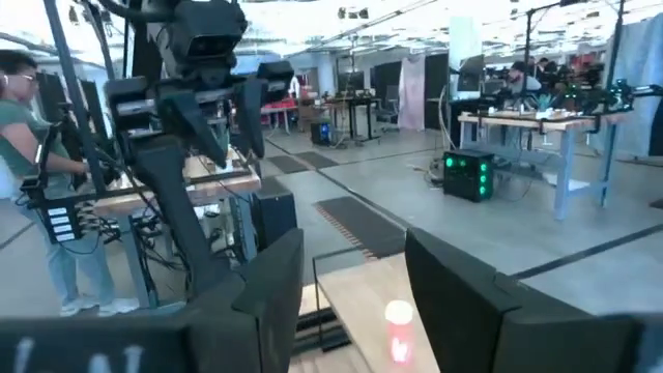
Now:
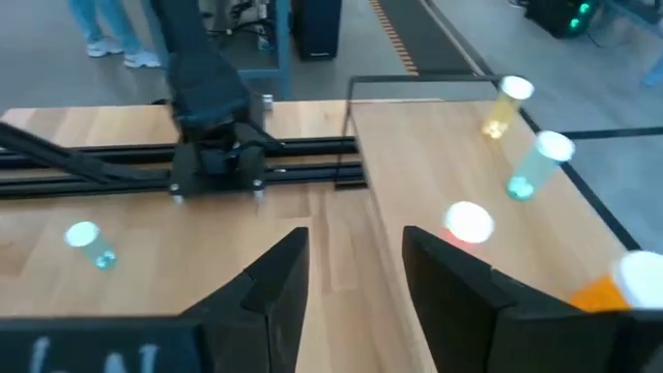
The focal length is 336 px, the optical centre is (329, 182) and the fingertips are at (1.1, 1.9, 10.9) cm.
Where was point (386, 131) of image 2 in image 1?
[346, 286]
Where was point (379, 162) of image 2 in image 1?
[346, 306]
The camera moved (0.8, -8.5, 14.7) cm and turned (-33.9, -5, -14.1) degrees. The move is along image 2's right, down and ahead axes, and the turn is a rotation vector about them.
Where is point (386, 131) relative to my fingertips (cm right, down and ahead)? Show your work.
Same point in image 1: (346, 286)
Lens distortion: small
Without the rotation = (346, 286) rotated by (33.9, 5, 14.1) degrees = (375, 88)
Disparity in y = 88 - 131 = -43 px
Pixels from centre = 88 - 182 = -94 px
Depth = (focal length * move down - pixels from centre * move ahead) / disparity = (336 * (-8.5) - (-94) * 14.7) / (-43) = (-2856 - (-1381.8)) / (-43) = -1474.2 / (-43) = 34.3 cm
Right of the camera = (x - centre x) * depth / focal length = (386 - 329) * 34.3 / 336 = 5.8 cm
Down from the camera = (y - centre y) * depth / focal length = (131 - 182) * 34.3 / 336 = -5.2 cm
Offset = (right, down, depth) - fingertips = (5.8, -5.2, 34.3) - (1.1, 1.9, 10.9) = (4.7, -7.1, 23.4) cm
Between the fingers? no
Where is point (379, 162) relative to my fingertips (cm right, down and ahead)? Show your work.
Same point in image 1: (346, 306)
Lens distortion: small
Without the rotation = (346, 306) rotated by (33.9, 5, 14.1) degrees = (370, 107)
Disparity in y = 107 - 162 = -55 px
Pixels from centre = 107 - 182 = -75 px
Depth = (focal length * move down - pixels from centre * move ahead) / disparity = (336 * (-8.5) - (-75) * 14.7) / (-55) = (-2856 - (-1102.5)) / (-55) = -1753.5 / (-55) = 31.9 cm
Right of the camera = (x - centre x) * depth / focal length = (379 - 329) * 31.9 / 336 = 4.7 cm
Down from the camera = (y - centre y) * depth / focal length = (162 - 182) * 31.9 / 336 = -1.9 cm
Offset = (right, down, depth) - fingertips = (4.7, -1.9, 31.9) - (1.1, 1.9, 10.9) = (3.6, -3.8, 21.0) cm
Between the fingers? no
